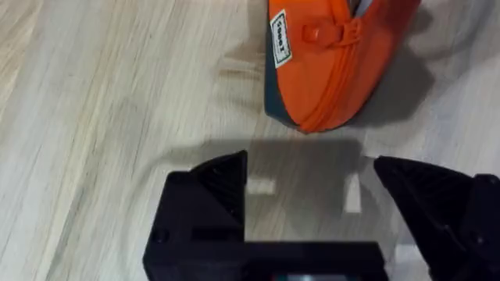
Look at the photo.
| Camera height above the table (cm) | 24.7 |
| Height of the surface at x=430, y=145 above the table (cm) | 0.0 |
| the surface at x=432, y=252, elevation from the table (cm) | 11.8 |
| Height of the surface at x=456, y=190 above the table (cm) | 11.1 |
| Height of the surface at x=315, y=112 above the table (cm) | 5.1 |
